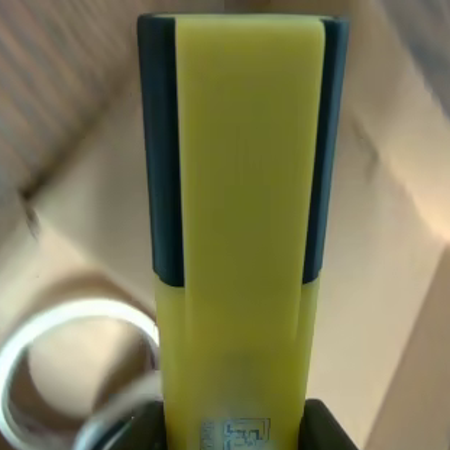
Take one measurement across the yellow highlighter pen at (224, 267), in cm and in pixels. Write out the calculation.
Physical span ≈ 2.4 cm
Opposite edges: (154, 267), (320, 267)
Span in the image = 320 − 154 = 166 px
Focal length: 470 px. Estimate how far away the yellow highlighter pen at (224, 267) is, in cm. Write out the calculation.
Distance from the camera = focal length × physical span ÷ span in the image = 470 × 2.4 ÷ 166 = 6.8 cm
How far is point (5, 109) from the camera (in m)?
0.217
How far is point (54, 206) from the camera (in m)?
0.237
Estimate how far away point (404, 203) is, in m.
0.345
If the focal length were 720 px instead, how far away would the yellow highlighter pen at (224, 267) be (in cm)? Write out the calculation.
Distance from the camera = focal length × physical span ÷ span in the image = 720 × 2.4 ÷ 166 = 10.4 cm
